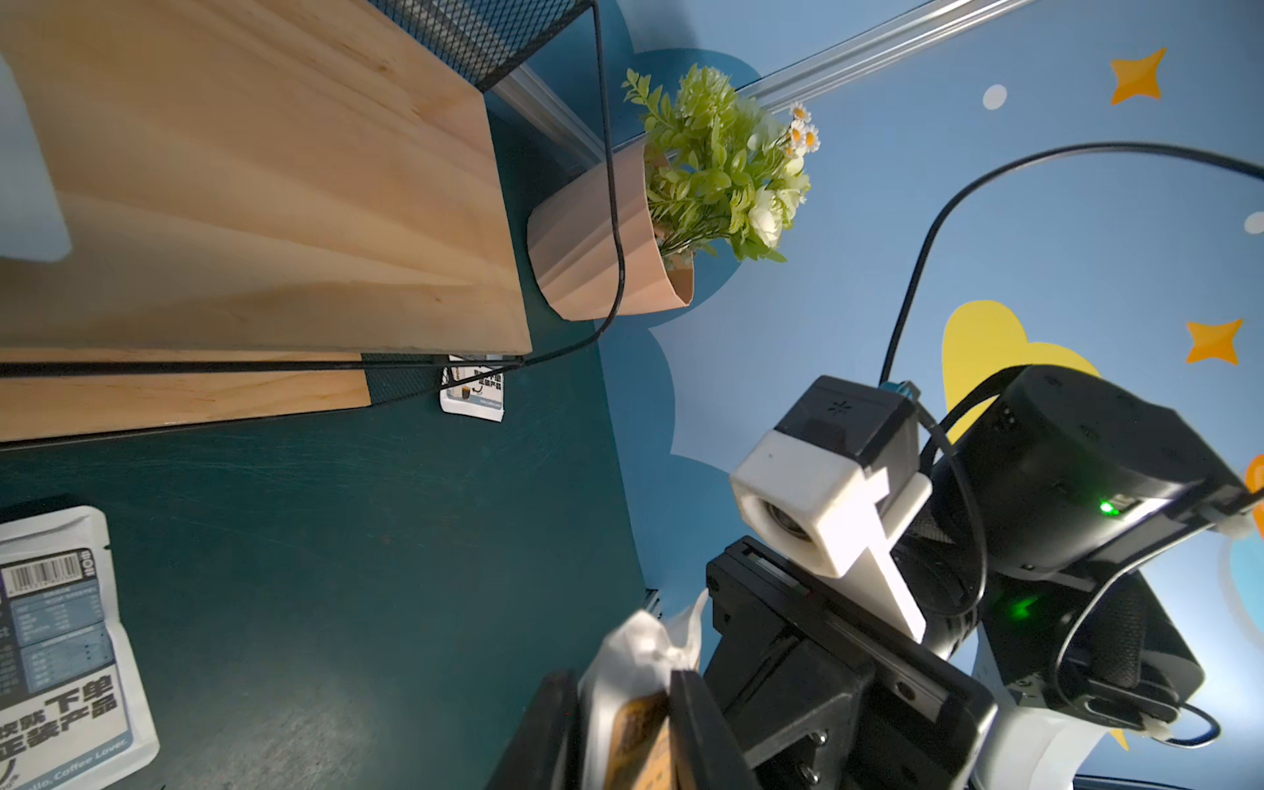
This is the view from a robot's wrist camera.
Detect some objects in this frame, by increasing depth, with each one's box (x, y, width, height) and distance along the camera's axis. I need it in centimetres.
- small white packet: [439, 355, 65, 67]; 46.1 cm
- potted artificial plant: [528, 66, 291, 255]; 47.5 cm

